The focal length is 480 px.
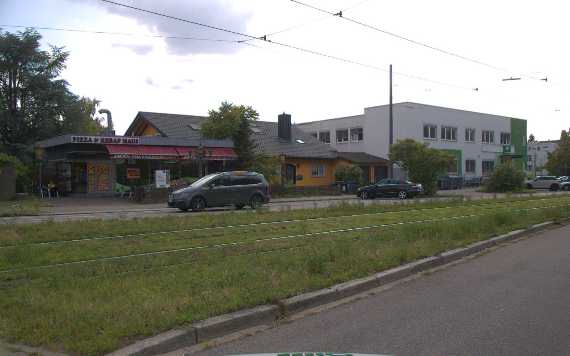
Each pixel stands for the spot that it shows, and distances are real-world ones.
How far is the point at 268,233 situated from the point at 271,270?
552cm

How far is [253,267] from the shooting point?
745cm

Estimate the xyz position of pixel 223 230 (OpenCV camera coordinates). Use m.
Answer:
(-1.84, 1.49, 13.44)

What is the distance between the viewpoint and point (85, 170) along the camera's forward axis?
34.5m

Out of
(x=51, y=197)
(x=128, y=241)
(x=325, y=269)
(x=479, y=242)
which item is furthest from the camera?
(x=51, y=197)

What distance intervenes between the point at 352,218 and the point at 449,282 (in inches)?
388

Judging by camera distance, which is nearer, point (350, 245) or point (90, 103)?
point (350, 245)

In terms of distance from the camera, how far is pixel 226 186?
2169cm

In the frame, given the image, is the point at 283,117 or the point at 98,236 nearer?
the point at 98,236

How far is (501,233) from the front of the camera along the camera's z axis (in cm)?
1083

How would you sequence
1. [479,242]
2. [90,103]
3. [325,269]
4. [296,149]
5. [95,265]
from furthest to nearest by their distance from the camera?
[90,103], [296,149], [479,242], [95,265], [325,269]

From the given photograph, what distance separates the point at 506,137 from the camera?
68.4m

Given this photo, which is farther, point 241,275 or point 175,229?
point 175,229

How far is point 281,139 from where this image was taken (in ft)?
163

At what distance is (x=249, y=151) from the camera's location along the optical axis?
3794 centimetres

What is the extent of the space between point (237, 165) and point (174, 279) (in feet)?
103

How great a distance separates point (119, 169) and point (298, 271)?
1476 inches

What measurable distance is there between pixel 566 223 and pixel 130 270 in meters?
12.4

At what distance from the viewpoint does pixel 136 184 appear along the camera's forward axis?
34.3 meters

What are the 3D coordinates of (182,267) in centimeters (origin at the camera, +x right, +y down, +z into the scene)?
(-172, 142, 770)

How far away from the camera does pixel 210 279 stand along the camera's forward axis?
661 centimetres

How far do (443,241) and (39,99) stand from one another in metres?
60.0

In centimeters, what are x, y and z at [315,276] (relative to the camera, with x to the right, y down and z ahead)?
(35, 133, 659)
